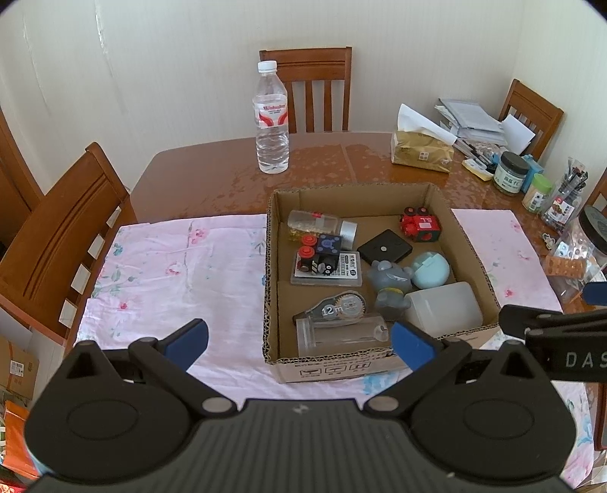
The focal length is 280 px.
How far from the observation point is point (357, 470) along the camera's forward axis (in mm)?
39

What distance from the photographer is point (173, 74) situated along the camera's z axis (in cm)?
98.7

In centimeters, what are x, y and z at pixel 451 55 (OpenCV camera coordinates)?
(71.9, -94.9, 95.4)

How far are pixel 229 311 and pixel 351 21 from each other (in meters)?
1.214

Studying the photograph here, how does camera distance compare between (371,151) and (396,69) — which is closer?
(371,151)

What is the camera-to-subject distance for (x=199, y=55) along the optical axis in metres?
0.942

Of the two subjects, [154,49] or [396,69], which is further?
[396,69]

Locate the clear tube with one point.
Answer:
(341, 335)

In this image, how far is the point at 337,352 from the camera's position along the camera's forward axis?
25.4 centimetres

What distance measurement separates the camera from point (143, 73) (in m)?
0.945

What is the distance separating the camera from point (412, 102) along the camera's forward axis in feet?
3.842

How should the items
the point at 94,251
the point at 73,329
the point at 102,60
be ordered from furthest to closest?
the point at 102,60
the point at 94,251
the point at 73,329

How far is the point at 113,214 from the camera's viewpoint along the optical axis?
52.4cm

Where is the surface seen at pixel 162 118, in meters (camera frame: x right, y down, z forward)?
(-0.676, -0.664, 1.147)

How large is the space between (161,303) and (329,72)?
1.113 metres

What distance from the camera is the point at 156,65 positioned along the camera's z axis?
933mm

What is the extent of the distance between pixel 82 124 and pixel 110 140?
0.214m

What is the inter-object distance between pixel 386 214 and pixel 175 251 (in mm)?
340
